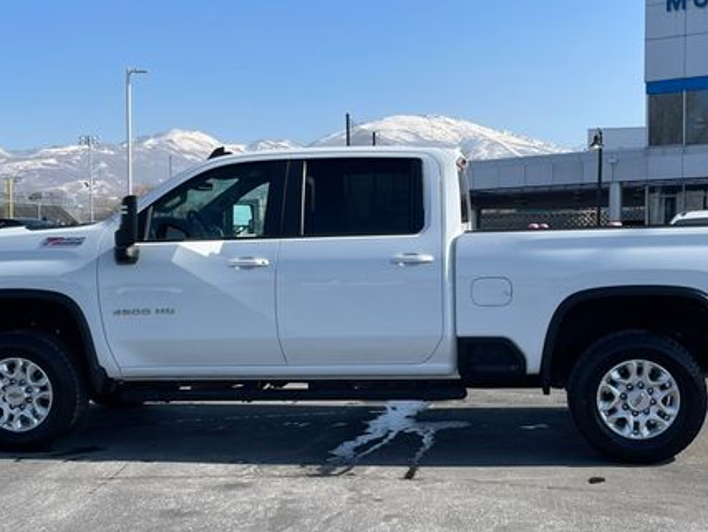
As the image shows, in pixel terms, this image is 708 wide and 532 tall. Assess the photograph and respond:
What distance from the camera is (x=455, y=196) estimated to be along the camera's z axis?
6.67 m

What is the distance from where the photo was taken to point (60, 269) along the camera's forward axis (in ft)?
22.3

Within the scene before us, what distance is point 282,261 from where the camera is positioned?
6.59m

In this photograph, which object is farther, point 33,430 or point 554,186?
point 554,186

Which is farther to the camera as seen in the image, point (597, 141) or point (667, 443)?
point (597, 141)

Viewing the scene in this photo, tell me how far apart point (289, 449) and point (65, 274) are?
2.06m

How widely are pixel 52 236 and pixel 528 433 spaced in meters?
3.94

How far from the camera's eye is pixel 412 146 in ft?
22.8

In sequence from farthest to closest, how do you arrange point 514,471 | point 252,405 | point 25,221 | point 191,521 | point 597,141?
point 597,141, point 25,221, point 252,405, point 514,471, point 191,521

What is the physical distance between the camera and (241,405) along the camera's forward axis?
352 inches

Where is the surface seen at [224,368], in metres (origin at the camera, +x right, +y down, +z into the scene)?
(-0.93, 0.74, 6.77)

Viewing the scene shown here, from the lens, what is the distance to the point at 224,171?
22.5 feet

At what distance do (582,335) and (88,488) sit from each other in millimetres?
3517

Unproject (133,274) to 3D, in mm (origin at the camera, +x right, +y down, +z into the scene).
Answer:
(-1569, 60, 6747)

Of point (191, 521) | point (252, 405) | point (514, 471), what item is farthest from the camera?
point (252, 405)

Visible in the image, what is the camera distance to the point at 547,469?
6302 mm

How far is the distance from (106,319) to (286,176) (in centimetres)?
164

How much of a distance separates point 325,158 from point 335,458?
7.07 feet

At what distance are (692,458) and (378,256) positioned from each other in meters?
2.61

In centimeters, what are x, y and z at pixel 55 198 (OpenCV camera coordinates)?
(-1728, -393, 5507)

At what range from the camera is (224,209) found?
6.85 m

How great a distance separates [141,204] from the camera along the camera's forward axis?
6854 mm

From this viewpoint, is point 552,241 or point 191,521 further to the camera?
point 552,241
